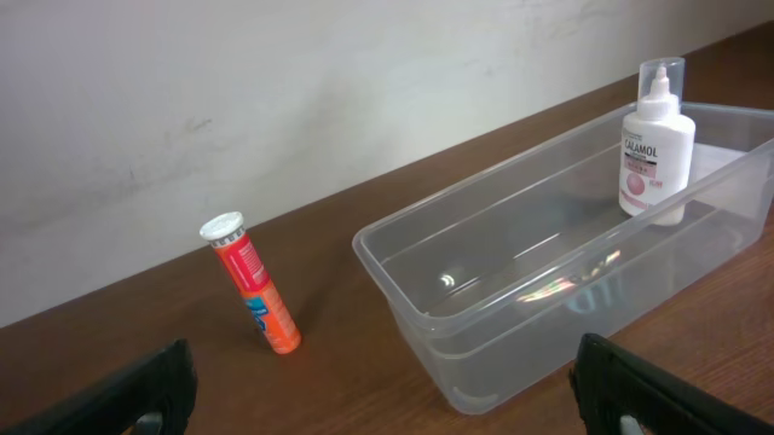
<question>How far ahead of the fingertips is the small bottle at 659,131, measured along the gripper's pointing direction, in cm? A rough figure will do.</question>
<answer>25 cm.</answer>
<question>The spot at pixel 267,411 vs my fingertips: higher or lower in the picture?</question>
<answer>Lower.</answer>
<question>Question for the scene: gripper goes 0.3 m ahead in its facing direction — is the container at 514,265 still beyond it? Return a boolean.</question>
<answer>False</answer>
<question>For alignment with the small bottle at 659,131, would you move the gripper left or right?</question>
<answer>Right.</answer>
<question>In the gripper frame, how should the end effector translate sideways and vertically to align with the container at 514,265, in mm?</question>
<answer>Right by 119 mm; down by 130 mm.</answer>
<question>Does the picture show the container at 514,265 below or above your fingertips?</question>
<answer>Above.</answer>
